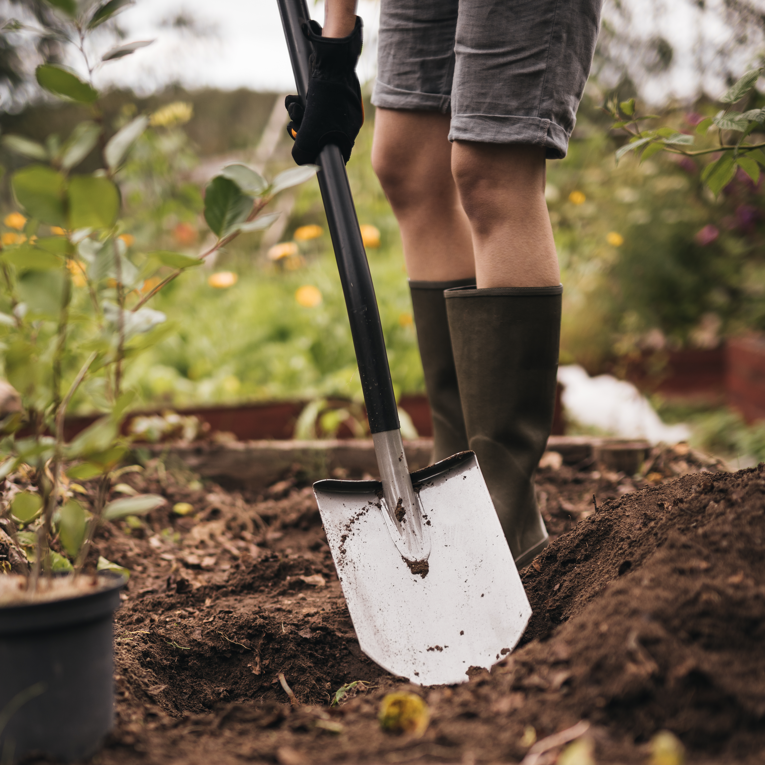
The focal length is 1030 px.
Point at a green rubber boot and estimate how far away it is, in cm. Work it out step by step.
Location: (509, 395)
Edges: (500, 288), (519, 568)
Size in pixels = sqrt((519 - 500)**2 + (568 - 288)**2) = 281 px
Real size ~ 33.8 cm
Depth = focal length * real size / size in pixels = 1030 * 33.8 / 281 = 123.9 cm
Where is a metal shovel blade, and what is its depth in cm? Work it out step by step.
Location: (435, 589)
Edges: (373, 481), (486, 667)
Size in pixels = sqrt((486 - 373)**2 + (667 - 481)**2) = 218 px
Real size ~ 23.7 cm
Depth = focal length * real size / size in pixels = 1030 * 23.7 / 218 = 112.0 cm
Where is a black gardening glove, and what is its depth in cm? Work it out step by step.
Location: (327, 97)
Edges: (314, 161), (356, 16)
Size in pixels = sqrt((356 - 314)**2 + (161 - 16)**2) = 151 px
Real size ~ 18.0 cm
Depth = focal length * real size / size in pixels = 1030 * 18.0 / 151 = 122.8 cm
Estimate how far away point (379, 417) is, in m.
1.21
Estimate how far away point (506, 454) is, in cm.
124.7
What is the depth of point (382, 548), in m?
1.16
